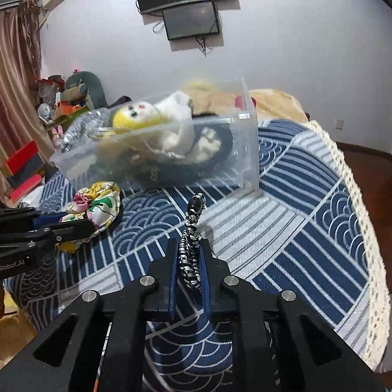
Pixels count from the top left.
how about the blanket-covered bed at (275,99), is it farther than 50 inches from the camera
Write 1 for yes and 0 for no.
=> 0
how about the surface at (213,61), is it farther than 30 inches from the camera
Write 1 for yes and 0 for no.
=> 1
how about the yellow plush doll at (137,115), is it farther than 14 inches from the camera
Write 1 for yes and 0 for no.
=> 0
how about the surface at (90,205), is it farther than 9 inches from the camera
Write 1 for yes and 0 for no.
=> 0
